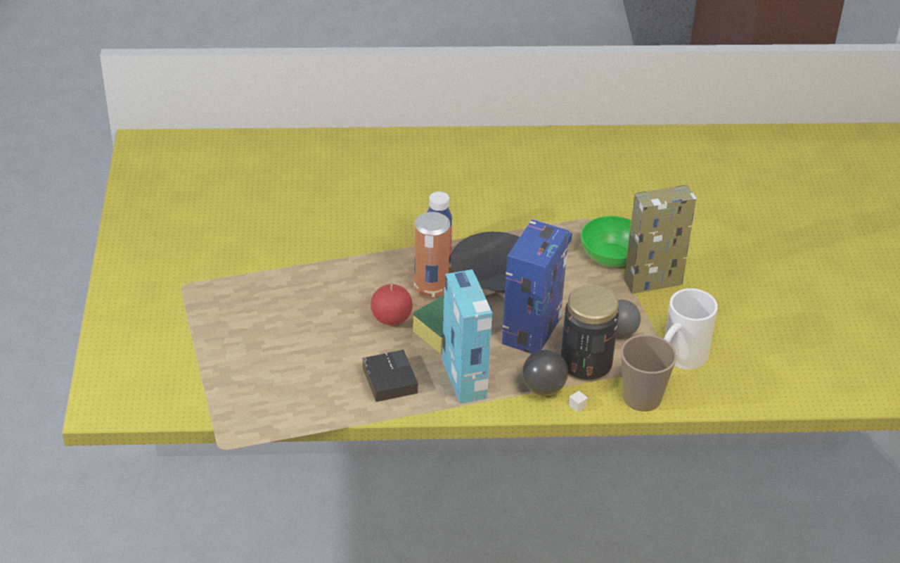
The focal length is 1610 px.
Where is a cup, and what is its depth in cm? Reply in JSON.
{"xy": [646, 371], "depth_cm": 233.9}
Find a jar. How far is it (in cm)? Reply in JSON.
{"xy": [590, 331], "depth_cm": 229.1}
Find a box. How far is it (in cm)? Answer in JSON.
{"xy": [389, 375], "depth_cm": 232.7}
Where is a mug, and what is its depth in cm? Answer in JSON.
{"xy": [691, 326], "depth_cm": 232.7}
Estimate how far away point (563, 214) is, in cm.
265.0
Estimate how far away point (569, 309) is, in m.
2.298
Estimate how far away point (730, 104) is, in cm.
282.4
